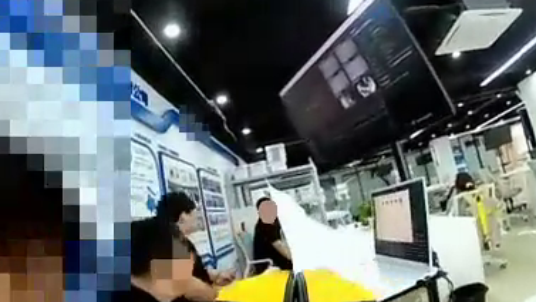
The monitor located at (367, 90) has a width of 14 inches.
